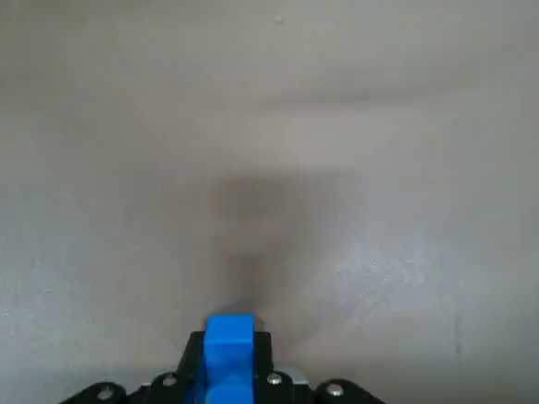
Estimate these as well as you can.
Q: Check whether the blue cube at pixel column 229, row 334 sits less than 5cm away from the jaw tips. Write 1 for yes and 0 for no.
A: 1
